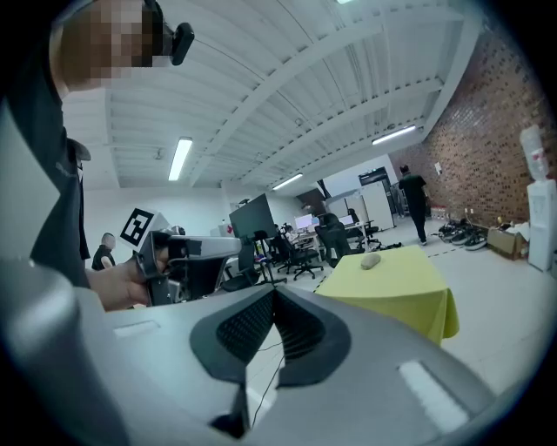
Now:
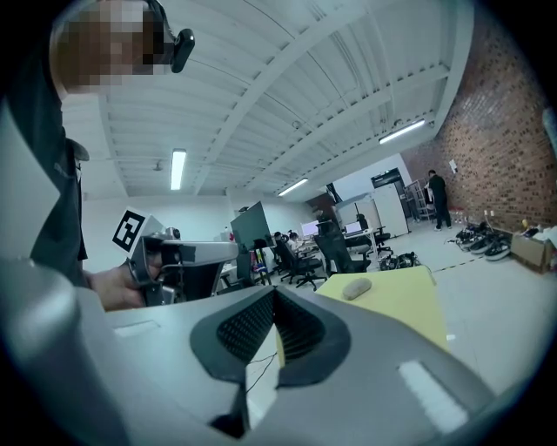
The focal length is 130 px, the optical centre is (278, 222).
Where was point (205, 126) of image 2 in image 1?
[212, 116]
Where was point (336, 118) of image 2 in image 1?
[335, 118]
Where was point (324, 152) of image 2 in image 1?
[319, 150]
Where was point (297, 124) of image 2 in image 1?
[299, 121]
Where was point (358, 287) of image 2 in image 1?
[373, 258]
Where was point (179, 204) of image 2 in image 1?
[175, 195]
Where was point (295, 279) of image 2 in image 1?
[292, 269]
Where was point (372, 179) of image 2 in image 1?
[359, 176]
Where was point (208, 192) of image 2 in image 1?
[203, 183]
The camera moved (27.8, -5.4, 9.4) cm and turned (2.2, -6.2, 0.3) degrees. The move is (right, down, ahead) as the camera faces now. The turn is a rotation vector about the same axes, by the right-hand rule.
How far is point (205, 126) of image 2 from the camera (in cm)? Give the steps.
In image 1: (212, 116)
Lens distortion: too large to triangulate
Depth ≈ 156.9 cm
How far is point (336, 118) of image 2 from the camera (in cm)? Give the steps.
In image 1: (335, 118)
Lens distortion: too large to triangulate
Depth ≈ 190.1 cm
